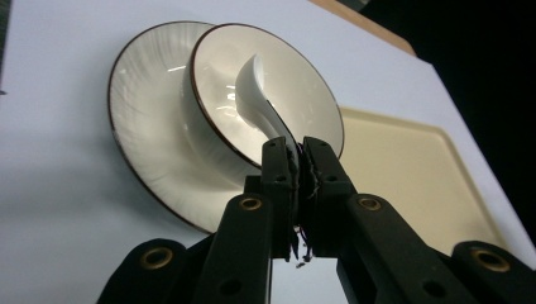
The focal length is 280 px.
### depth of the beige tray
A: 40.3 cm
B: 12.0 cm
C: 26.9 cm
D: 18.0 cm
A

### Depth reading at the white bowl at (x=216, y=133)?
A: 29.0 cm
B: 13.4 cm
B

